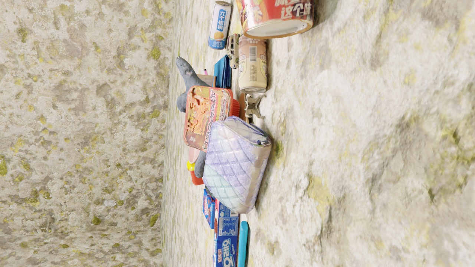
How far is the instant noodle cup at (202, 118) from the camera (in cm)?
86.9
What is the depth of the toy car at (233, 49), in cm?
89.7
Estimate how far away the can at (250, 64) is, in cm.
71.1
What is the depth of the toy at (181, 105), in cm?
98.0
